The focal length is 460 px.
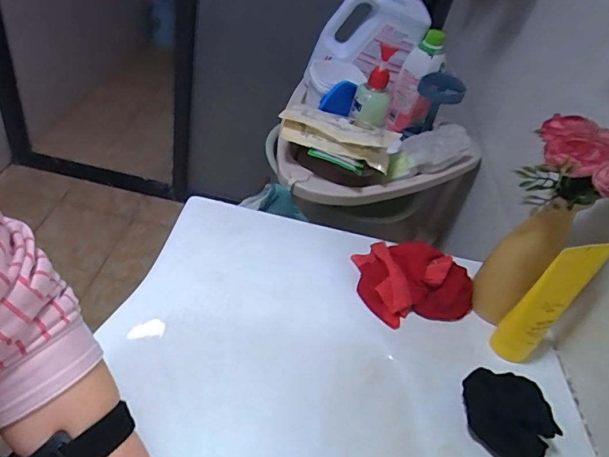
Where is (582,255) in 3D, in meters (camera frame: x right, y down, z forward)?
(0.241, 0.022, 0.430)

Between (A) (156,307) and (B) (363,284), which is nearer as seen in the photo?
(A) (156,307)

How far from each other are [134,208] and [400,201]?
1.352 meters

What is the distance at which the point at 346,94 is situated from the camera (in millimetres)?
787

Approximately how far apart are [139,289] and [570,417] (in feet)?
1.456

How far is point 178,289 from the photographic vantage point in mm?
496

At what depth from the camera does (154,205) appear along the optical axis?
183.4cm

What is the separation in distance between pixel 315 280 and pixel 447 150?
365 mm

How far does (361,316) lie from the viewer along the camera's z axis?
52.7cm

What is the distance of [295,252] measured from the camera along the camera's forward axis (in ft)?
1.864

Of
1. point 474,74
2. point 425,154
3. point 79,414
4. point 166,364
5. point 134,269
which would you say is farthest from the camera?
point 134,269

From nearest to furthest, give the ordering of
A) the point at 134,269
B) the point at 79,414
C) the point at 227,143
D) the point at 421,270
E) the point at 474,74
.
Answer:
the point at 79,414 < the point at 421,270 < the point at 474,74 < the point at 134,269 < the point at 227,143

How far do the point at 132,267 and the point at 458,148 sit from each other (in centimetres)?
113.0

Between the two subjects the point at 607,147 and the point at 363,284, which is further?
the point at 363,284

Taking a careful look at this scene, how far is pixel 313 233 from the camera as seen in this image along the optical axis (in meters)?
0.599

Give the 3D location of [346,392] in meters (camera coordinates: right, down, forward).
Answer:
(0.041, 0.164, 0.474)

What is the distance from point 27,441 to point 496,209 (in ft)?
2.619

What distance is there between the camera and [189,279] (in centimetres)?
50.8

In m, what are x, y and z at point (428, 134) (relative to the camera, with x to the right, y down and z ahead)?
(0.212, -0.165, 0.820)

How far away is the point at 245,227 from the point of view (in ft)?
1.911

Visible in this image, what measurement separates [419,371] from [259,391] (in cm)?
16.3

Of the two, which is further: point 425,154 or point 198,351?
point 425,154

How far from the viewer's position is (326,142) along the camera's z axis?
26.42 inches
